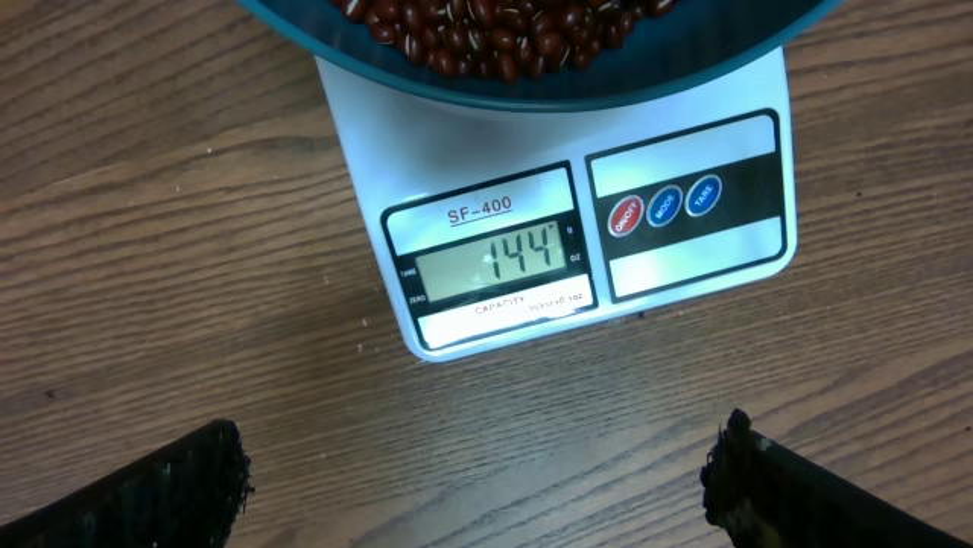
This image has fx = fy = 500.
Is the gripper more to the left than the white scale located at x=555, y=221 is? yep
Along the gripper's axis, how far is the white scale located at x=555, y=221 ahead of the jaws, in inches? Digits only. 3.8
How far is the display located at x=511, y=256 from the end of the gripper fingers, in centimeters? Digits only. 9.4
